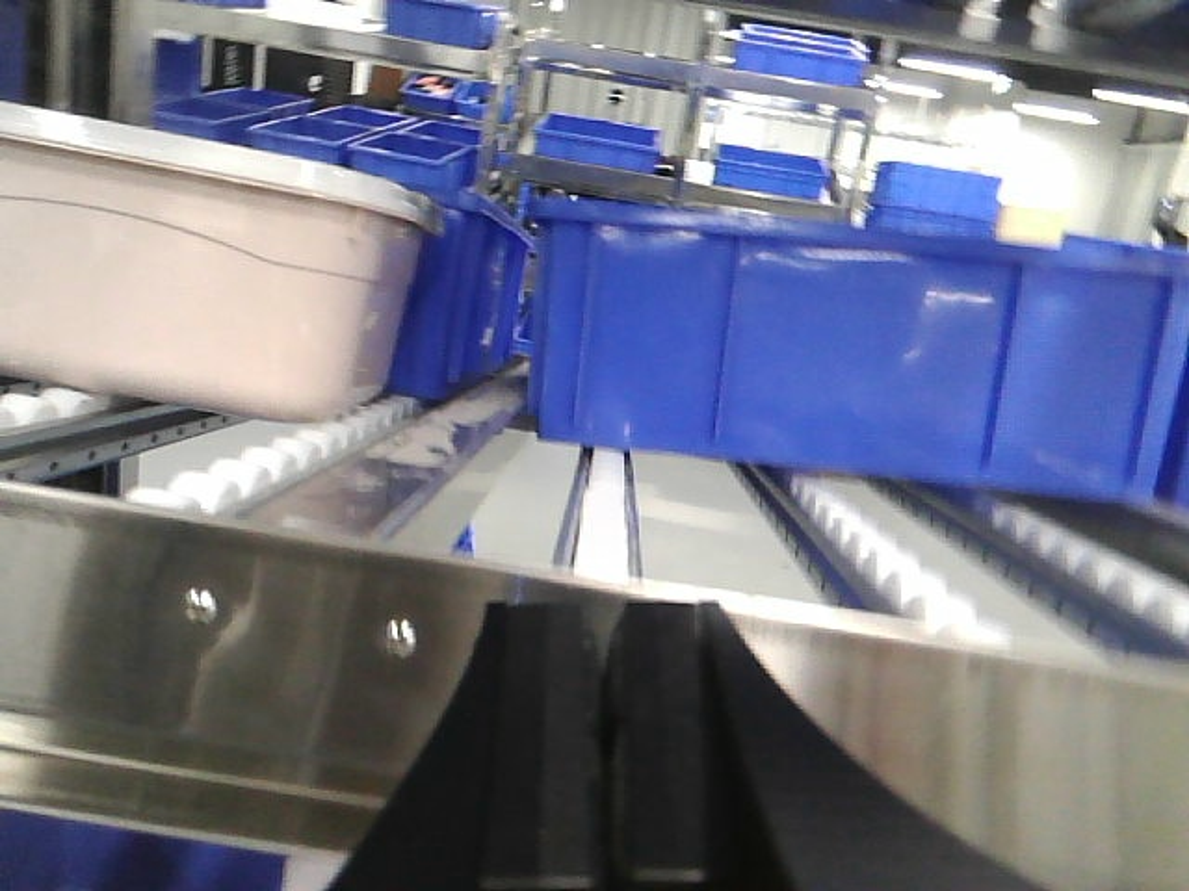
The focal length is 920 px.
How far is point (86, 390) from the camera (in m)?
0.53
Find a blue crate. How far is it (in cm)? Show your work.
Position in the image: (855, 344)
Opposite edges: (844, 470), (864, 231)
Size in pixels = √((864 - 844)² + (470 - 231)²) = 240 px
Real size ≈ 16.1 cm
Distance from the camera = focal length × real size / size in pixels = 920 × 16.1 / 240 = 61.7 cm
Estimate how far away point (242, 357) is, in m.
0.51
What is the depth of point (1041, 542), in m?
0.59
